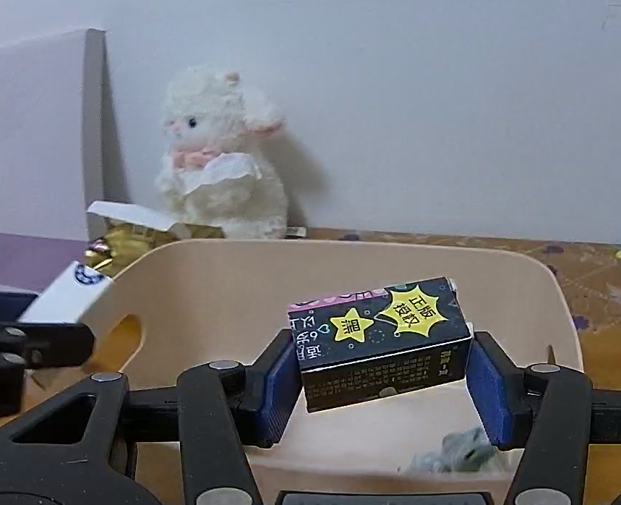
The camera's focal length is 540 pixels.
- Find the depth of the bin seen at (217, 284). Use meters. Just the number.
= 0.427
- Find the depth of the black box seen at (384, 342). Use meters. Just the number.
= 0.130
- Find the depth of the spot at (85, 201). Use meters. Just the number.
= 0.711
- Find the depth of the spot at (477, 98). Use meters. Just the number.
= 0.574
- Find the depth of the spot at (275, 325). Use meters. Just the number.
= 0.428
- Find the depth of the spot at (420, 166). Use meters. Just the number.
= 0.633
